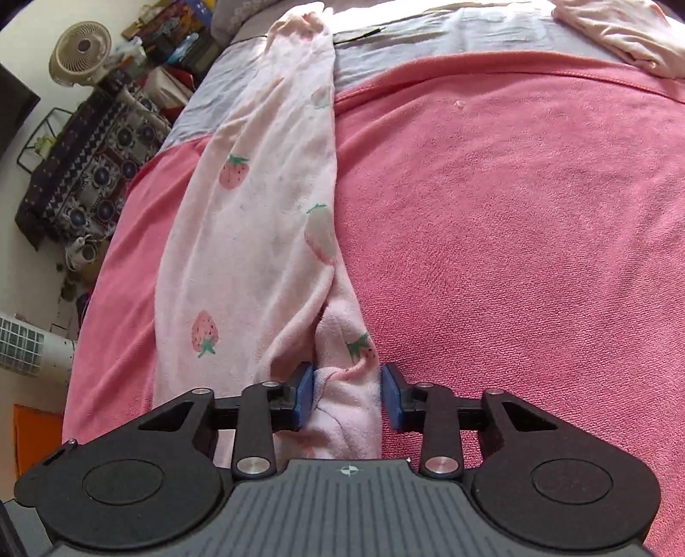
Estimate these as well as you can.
<question>How much distance separates the camera from the spot at (336, 495)? [centimeters]</question>
<answer>4.8 centimetres.</answer>
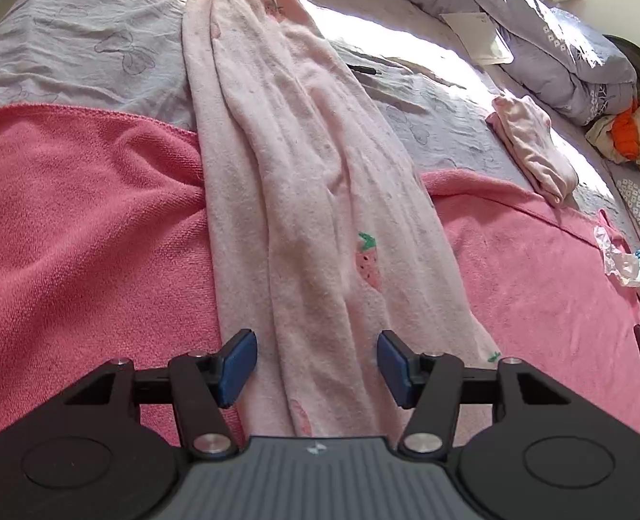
<question>How much distance separates the camera from the spot at (532, 249)? [centimeters]</question>
<answer>34.2 centimetres.</answer>
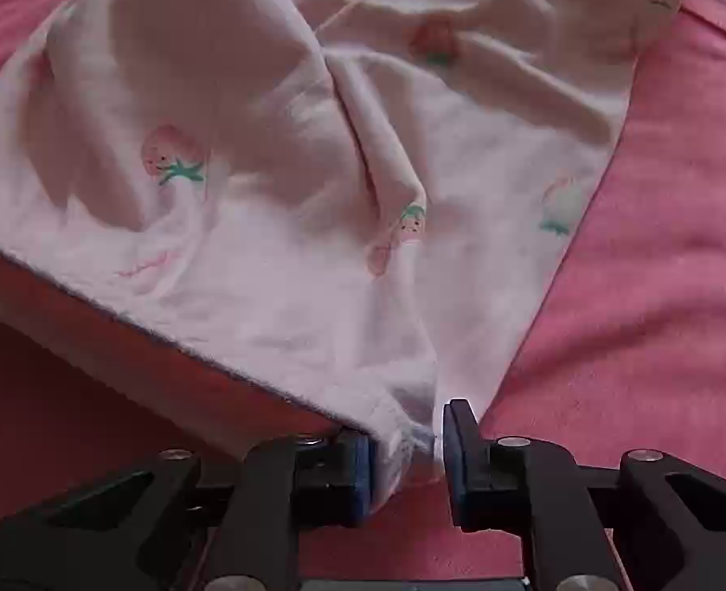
<question>How much distance separates the camera from the spot at (104, 412)? [centimeters]</question>
<answer>20.1 centimetres.</answer>
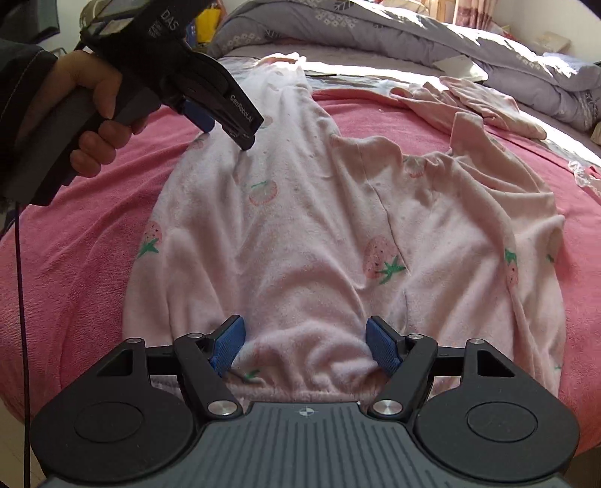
<question>How much distance separates the camera from the spot at (95, 353)? [centimeters]</question>
<answer>12.4 centimetres.</answer>
